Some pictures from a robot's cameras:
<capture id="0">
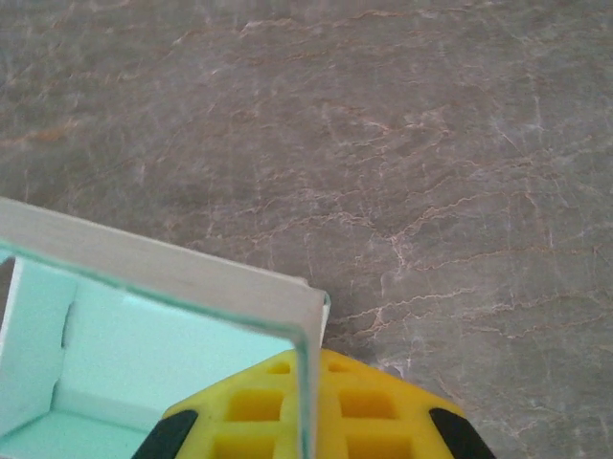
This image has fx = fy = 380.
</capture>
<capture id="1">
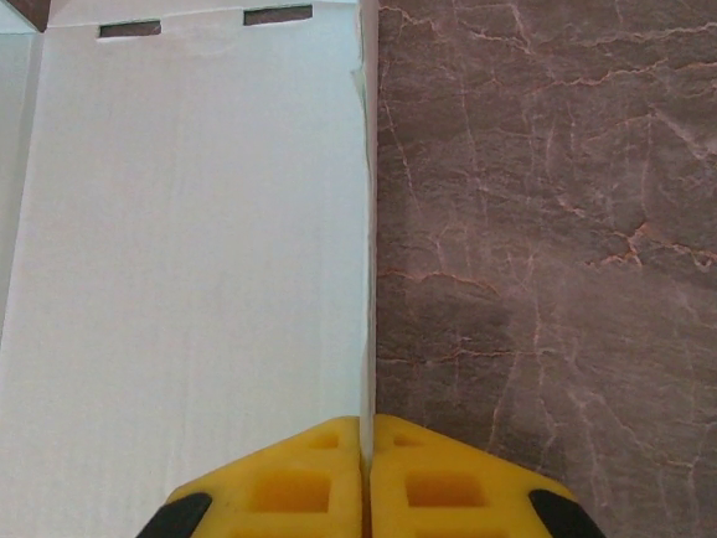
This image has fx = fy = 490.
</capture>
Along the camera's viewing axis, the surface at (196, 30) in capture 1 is 13.5 centimetres out.
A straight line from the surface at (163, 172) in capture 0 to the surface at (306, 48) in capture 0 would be 13.0 centimetres long.
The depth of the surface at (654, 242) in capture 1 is 10.7 centimetres.
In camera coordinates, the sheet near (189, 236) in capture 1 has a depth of 12.4 centimetres.
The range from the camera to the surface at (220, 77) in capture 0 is 25.8 centimetres.
